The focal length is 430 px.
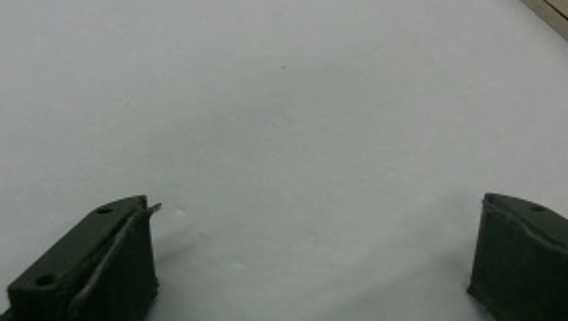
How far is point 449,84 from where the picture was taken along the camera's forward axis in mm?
134

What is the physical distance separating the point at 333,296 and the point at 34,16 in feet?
0.429

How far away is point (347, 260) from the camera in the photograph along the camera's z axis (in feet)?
0.345

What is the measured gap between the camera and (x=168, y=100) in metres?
0.129

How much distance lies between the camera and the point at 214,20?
0.145 metres

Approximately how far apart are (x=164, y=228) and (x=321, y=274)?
1.62 inches

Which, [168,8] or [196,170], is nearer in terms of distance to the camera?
[196,170]

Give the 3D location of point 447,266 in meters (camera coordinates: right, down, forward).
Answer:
(0.040, 0.026, 0.105)

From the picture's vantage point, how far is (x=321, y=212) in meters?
0.112

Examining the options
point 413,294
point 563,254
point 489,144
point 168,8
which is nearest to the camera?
point 563,254

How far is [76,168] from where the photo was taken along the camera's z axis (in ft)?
0.383

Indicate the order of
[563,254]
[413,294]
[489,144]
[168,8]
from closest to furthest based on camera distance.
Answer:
1. [563,254]
2. [413,294]
3. [489,144]
4. [168,8]

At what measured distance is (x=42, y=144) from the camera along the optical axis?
0.395ft

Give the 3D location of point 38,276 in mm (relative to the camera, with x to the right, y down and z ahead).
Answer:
(-35, 16, 60)

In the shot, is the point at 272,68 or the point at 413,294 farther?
the point at 272,68

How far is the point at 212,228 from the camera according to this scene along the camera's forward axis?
0.109 metres

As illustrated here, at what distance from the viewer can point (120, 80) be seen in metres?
0.132

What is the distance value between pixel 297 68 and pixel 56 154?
0.242 feet

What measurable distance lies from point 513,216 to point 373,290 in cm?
3.8

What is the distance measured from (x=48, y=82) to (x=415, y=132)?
11.0cm

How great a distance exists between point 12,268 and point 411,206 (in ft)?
0.330

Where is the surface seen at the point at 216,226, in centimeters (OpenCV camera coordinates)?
(-1.7, 1.7, 10.9)

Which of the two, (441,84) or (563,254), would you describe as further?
(441,84)
